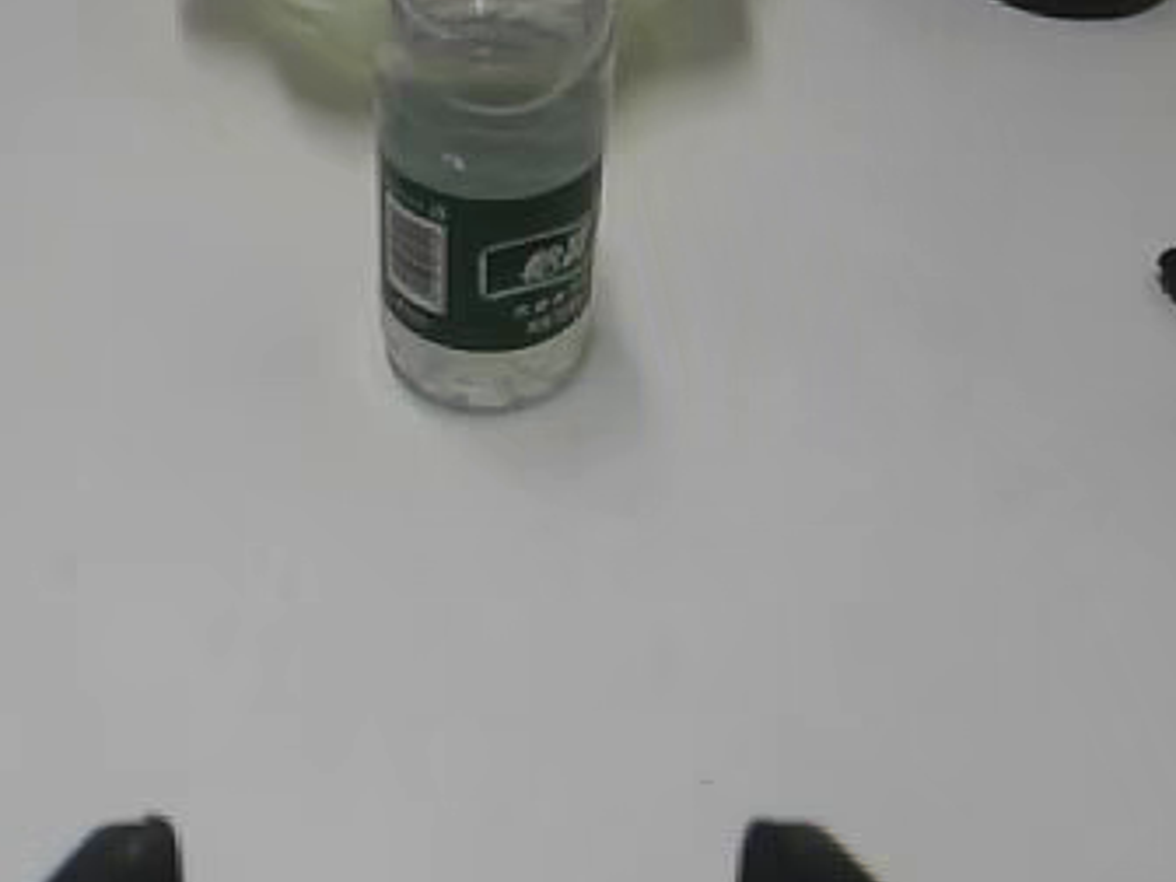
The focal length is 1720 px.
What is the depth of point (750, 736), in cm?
40.4
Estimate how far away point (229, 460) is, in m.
0.463
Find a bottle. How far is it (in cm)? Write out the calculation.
Location: (495, 64)
Edge pixels: (379, 71), (610, 71)
Size in pixels = 610 - 379 = 231 px
Physical size ≈ 5.5 cm
Depth = focal length × physical size / size in pixels = 1720 × 5.5 / 231 = 41.0 cm
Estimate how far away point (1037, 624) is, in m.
0.425
